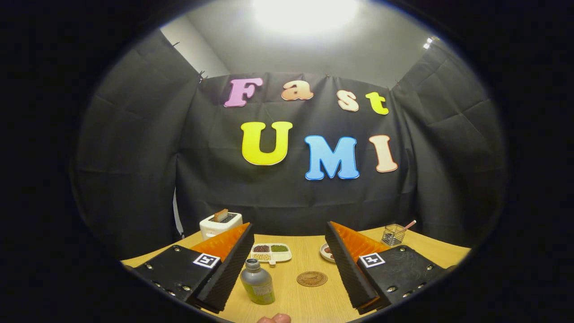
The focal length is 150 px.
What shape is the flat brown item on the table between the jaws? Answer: Round, like a disc
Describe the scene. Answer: A wide-angle view shows two gripper jaws reaching over a light wooden table that holds several small items, including a bottle, a toaster and a sectioned tray. Behind the table, black cloth hangs as a backdrop with large colourful letters on it. A bright light shines from above.
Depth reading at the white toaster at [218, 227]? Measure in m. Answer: 0.413
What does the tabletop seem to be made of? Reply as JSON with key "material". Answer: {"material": "wood"}
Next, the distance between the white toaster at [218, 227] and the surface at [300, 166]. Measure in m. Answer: 0.567
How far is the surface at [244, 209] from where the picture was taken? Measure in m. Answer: 0.768
